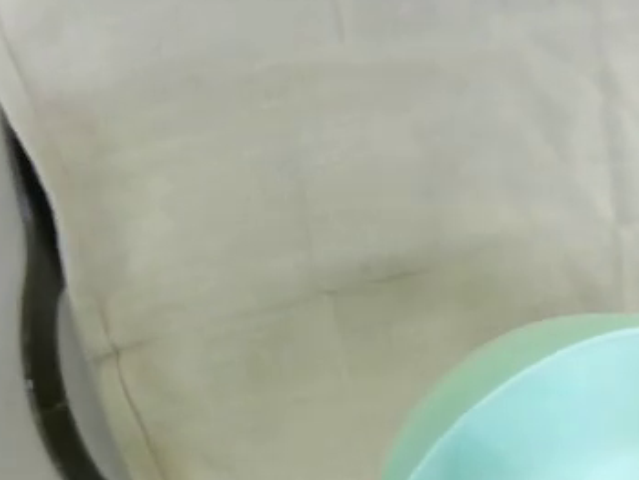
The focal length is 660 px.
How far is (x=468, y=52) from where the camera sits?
215 millimetres

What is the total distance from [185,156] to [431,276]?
92 mm

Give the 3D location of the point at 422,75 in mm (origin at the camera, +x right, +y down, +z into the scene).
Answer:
(34, -55, 215)

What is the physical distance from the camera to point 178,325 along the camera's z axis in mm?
221

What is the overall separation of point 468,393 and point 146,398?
0.126m

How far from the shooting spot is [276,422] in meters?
0.229

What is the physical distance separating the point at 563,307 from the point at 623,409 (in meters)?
0.075

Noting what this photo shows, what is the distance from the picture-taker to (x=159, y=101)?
0.208 meters

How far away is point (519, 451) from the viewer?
16.2 centimetres

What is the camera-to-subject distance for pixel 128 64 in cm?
20.5

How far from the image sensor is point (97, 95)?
0.674 feet

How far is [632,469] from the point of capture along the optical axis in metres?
0.165

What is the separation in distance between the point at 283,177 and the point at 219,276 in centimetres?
3.9

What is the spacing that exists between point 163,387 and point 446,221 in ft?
0.373

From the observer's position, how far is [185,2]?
0.666 feet

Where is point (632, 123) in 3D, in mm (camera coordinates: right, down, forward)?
(114, -45, 223)

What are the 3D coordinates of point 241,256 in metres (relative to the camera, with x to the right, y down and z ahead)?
(-0.026, 0.005, 0.220)

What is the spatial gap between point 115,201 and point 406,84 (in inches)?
4.06
